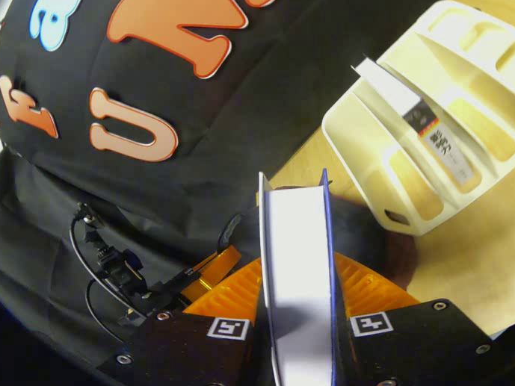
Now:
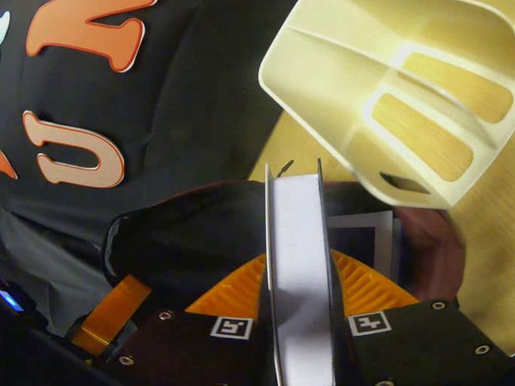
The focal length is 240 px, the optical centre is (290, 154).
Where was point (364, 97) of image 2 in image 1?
[387, 149]
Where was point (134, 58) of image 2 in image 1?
[216, 70]
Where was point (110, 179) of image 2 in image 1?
[157, 155]
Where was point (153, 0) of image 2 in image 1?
[244, 24]
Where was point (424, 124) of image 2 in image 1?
[420, 179]
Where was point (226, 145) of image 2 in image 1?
[267, 148]
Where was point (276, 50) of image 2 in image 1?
[339, 106]
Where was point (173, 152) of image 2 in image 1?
[222, 146]
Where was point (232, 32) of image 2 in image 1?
[301, 65]
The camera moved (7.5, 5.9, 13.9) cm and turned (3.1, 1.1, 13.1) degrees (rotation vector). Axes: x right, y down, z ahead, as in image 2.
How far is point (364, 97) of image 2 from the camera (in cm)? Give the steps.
In image 1: (387, 149)
Lens distortion: too large to triangulate
Depth ≈ 33.2 cm
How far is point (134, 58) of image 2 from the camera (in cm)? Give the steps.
In image 1: (216, 70)
Lens distortion: too large to triangulate
Depth ≈ 34.3 cm
